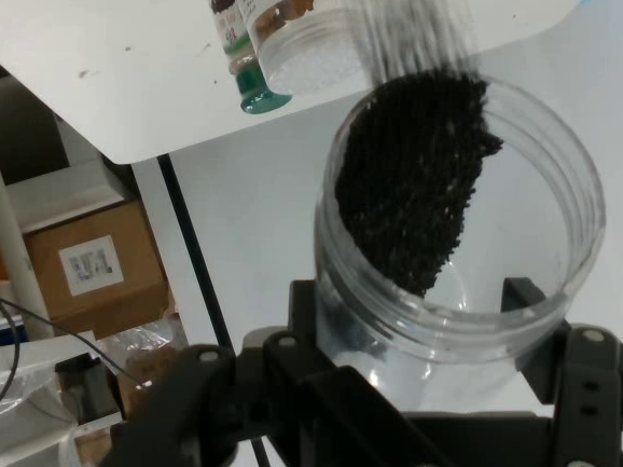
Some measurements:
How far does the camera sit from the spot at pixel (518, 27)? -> about 0.794 m
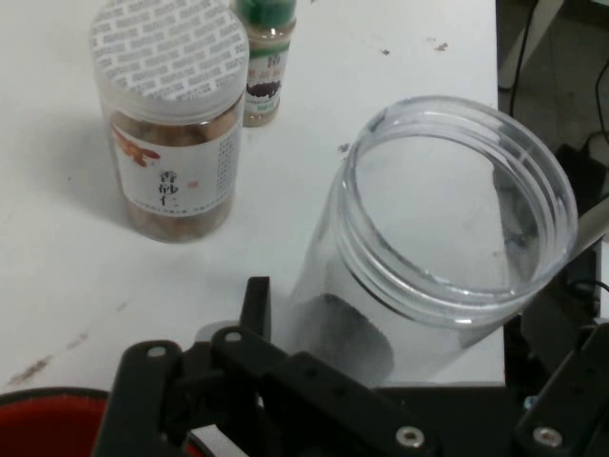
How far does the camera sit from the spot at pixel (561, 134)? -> about 1.147 m
